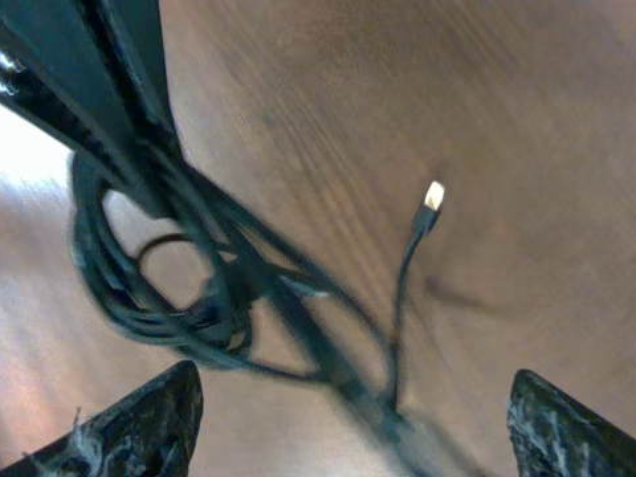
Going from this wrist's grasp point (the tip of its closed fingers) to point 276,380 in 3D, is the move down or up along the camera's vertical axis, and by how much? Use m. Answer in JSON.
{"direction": "down", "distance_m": 0.071}

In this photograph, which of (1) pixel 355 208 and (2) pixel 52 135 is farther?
(1) pixel 355 208

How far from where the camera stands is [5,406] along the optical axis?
357 millimetres

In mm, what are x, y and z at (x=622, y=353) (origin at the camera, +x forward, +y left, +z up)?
(282, -213, -80)

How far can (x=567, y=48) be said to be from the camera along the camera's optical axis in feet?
1.06

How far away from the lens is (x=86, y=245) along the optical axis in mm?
201

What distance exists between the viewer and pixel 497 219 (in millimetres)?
311

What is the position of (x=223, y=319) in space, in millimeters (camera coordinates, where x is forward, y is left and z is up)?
(165, 35, -31)

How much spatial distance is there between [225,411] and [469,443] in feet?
0.58

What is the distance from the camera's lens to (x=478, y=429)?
0.29 meters

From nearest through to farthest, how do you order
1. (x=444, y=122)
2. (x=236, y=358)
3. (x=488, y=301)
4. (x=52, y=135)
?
(x=52, y=135)
(x=236, y=358)
(x=488, y=301)
(x=444, y=122)

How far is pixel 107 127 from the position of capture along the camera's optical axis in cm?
13.3

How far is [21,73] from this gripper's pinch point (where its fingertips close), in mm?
145

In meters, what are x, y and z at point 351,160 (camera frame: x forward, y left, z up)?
(0.339, -0.027, 0.061)

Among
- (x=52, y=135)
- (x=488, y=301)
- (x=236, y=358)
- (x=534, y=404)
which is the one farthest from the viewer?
(x=488, y=301)

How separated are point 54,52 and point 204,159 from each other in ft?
0.81

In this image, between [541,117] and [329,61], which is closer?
[541,117]

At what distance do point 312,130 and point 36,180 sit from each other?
24.2cm

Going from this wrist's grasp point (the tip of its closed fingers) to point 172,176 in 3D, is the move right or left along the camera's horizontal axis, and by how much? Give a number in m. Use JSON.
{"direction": "left", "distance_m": 0.055}

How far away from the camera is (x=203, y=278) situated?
34.5 centimetres

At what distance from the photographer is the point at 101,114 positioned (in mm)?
130

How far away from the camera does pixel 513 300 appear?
0.986 ft

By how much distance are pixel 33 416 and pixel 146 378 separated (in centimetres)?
9.5

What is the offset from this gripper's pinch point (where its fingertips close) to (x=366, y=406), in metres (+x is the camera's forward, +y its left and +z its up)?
(0.213, -0.027, -0.086)

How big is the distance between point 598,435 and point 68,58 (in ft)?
0.48

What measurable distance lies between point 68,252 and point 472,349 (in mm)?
331

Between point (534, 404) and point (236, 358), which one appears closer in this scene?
point (534, 404)
